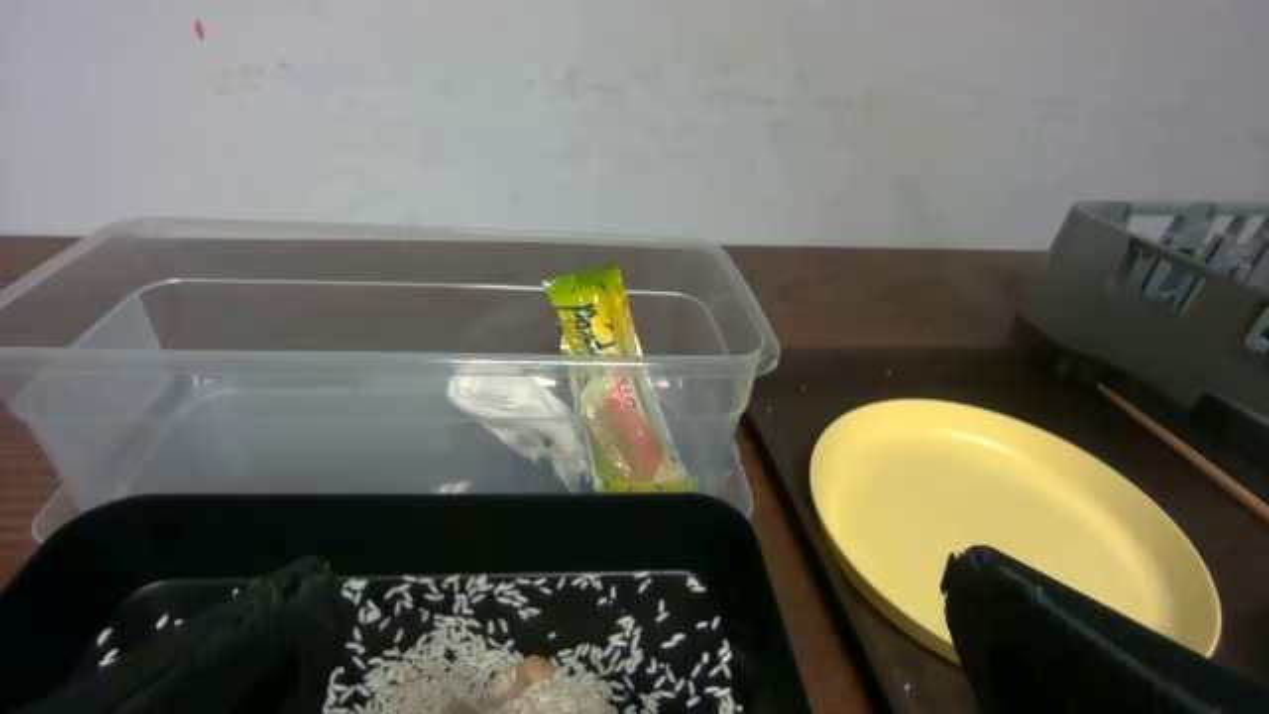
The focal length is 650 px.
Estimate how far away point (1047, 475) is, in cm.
36.7
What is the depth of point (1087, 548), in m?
0.328
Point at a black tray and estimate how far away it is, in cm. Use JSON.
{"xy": [155, 554], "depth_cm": 25.8}
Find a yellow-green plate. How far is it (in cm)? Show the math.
Position in the image: (940, 476)
Opposite edges: (826, 532), (1175, 524)
Span in the image = sqrt((1175 - 826)**2 + (532 - 524)**2) = 349 px
Physical span ~ 17.8 cm
Distance from the camera = focal length * physical span / span in the image = 650 * 17.8 / 349 = 33.2 cm
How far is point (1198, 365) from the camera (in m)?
0.429
